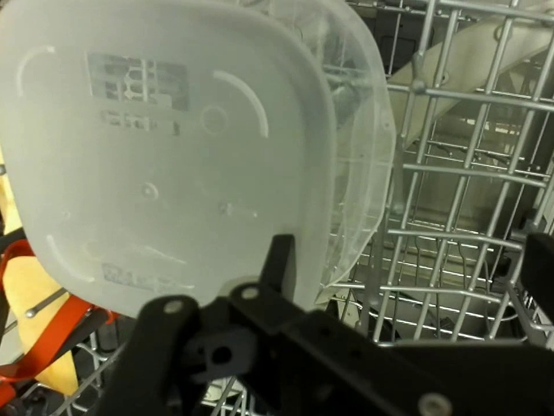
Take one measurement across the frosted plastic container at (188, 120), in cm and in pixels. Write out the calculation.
Physical size ≈ 16.4 cm
Opposite edges: (4, 157), (391, 157)
Size in the image = 391 - 4 = 387 px
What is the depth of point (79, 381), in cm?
37.2
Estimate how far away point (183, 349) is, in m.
0.092
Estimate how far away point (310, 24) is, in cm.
18.6
